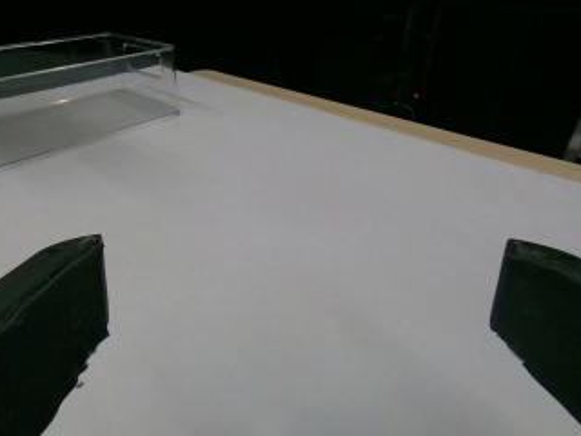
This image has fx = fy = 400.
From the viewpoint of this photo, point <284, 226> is 11 inches away.
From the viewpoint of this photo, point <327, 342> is 8 inches away.
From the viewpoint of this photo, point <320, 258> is 10 inches away.
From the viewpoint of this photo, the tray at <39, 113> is 14 inches away.
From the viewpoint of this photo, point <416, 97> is 67 inches away.
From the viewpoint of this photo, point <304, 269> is 10 inches away.
